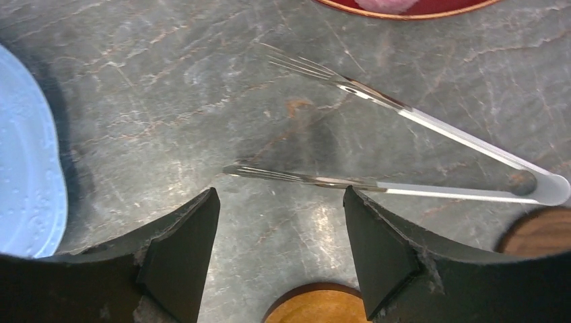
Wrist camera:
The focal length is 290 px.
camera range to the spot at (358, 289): 23.4 centimeters
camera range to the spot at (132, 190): 22.3 centimeters
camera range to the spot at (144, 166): 22.1 centimeters
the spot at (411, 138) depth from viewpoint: 22.0 centimeters
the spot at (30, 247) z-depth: 21.8 centimeters
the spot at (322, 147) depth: 22.0 centimeters
